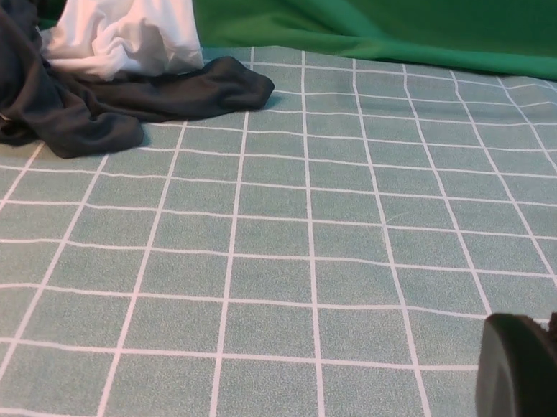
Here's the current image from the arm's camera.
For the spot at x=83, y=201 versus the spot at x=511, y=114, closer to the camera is the spot at x=83, y=201.
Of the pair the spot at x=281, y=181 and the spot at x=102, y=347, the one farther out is the spot at x=281, y=181.
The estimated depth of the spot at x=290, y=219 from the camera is 42.1 cm.
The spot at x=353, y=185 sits 46.4 cm from the camera.
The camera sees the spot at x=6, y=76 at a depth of 46.0 cm.
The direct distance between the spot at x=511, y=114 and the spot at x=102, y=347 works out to 42.0 cm.
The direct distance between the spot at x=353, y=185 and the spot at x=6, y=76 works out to 25.7 cm.
